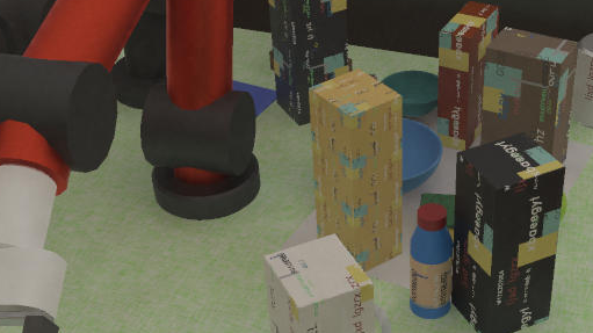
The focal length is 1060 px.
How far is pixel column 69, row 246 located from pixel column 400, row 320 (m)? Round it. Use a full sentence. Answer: The 3D distance between pixel column 69, row 246 and pixel column 400, row 320 comes to 0.4 m.
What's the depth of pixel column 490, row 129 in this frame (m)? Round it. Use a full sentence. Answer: The estimated depth of pixel column 490, row 129 from the camera is 1.3 m.
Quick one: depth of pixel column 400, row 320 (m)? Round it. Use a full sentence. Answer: From the viewpoint of this photo, pixel column 400, row 320 is 1.1 m away.
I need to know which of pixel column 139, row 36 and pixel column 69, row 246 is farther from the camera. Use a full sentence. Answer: Depth comparison of pixel column 139, row 36 and pixel column 69, row 246: the farther is pixel column 139, row 36.
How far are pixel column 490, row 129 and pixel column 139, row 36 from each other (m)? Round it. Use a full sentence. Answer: A straight line from pixel column 490, row 129 to pixel column 139, row 36 would be 0.5 m long.
